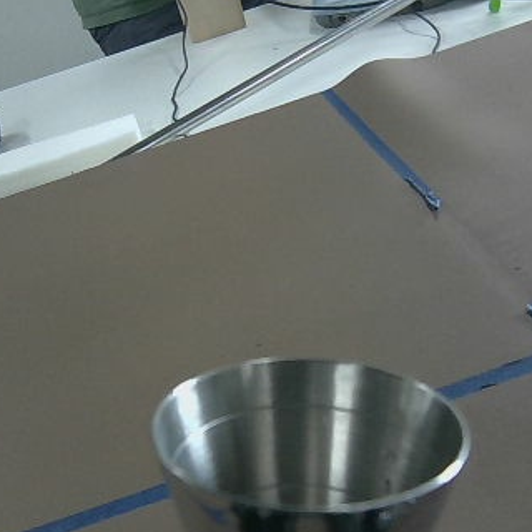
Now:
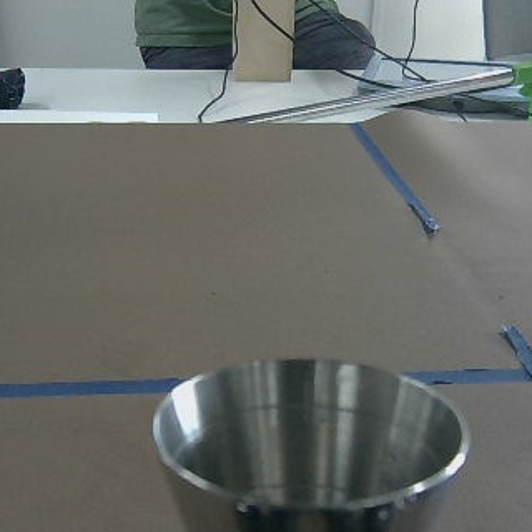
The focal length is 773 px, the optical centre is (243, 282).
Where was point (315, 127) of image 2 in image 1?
[292, 107]
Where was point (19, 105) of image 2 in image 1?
[0, 143]
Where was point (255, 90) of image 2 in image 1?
[215, 48]
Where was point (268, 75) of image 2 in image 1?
[223, 27]
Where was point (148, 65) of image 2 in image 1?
[104, 48]
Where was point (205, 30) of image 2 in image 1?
out of view
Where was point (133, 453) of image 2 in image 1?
out of view
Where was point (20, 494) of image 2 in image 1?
out of view
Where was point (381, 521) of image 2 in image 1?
on the gripper
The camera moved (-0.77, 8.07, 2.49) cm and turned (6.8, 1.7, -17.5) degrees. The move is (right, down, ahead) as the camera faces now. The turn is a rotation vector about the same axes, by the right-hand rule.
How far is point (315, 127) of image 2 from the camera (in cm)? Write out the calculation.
Match in image 1: (292, 107)
Lens distortion: small
With the camera's turn undone = (292, 107) rotated by (-6.8, -1.7, 17.5) degrees = (304, 219)
Shift in y = 219 - 127 = 92 px
Pixels from centre = 219 - 282 = -63 px
Depth = (focal length · move down - pixels from centre · move ahead) / shift = (773 · 8.07 - (-63) · 2.49) / 92 = (6238.11 - (-156.87)) / 92 = 6394.98 / 92 = 69.5 cm
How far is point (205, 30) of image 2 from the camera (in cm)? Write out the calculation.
Match in image 1: out of view, so can't triangulate
Estimated depth ≈ 150.1 cm
